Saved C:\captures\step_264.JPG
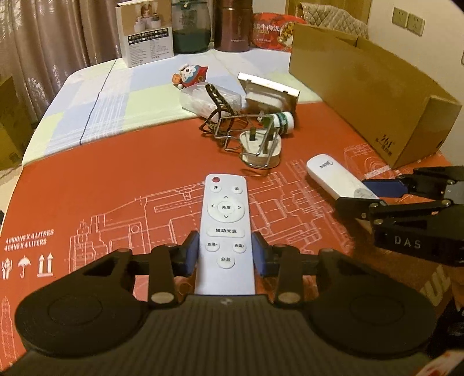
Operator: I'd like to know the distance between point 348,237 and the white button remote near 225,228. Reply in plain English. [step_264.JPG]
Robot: Straight line: 5.0 inches.
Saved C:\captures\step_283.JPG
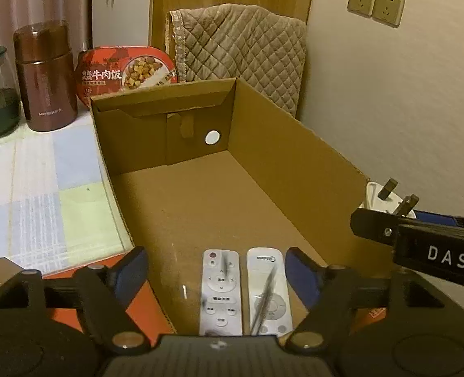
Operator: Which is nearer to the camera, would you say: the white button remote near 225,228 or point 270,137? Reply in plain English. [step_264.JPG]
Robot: I'd say the white button remote near 225,228.
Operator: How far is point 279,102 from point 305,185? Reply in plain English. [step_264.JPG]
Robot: Approximately 4.7 inches.
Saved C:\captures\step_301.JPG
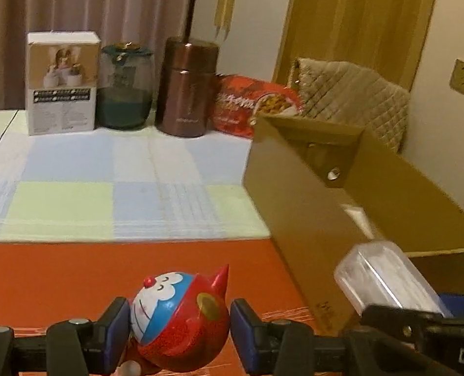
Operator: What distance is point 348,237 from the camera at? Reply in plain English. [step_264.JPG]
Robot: Looks like 7.4 inches.
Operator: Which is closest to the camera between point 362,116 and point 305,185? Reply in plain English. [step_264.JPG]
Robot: Point 305,185 is closer.
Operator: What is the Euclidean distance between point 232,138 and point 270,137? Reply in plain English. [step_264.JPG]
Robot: I get 2.0 inches.
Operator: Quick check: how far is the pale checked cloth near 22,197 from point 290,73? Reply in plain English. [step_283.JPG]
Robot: Somewhere around 29.3 inches.
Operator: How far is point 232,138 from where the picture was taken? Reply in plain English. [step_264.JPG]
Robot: It's 10.7 inches away.
